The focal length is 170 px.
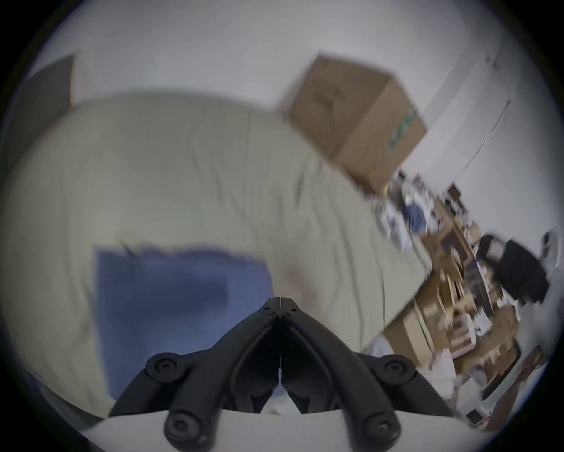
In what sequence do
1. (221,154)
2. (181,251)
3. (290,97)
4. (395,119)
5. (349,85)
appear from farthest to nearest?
(290,97), (349,85), (395,119), (221,154), (181,251)

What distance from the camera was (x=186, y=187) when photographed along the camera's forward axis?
0.813 ft

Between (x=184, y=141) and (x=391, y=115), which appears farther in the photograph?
(x=391, y=115)

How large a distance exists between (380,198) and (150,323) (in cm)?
84.7

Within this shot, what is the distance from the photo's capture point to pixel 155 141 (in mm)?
265

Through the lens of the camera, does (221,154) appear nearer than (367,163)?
Yes

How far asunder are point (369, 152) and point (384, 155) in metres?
0.115

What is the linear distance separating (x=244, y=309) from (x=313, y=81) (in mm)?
1232

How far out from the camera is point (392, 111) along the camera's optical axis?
476 millimetres

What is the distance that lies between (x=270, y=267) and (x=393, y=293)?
0.342 metres

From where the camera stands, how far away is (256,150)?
15.87 inches

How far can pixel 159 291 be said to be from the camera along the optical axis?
15.2cm

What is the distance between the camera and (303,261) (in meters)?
0.277

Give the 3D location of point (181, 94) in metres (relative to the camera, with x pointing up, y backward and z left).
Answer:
(0.529, -0.448, 0.403)

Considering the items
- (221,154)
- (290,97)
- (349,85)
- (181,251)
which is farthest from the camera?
(290,97)

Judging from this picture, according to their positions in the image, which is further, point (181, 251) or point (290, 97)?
point (290, 97)

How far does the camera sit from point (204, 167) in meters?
0.290

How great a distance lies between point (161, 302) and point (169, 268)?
0.044 metres

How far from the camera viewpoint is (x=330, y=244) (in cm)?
33.3

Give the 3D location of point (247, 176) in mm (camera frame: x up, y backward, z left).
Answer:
(104, -330, 72)

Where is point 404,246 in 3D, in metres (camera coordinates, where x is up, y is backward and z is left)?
(-0.081, -0.555, -0.494)

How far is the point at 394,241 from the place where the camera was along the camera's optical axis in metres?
0.515

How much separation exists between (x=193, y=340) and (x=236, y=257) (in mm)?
126
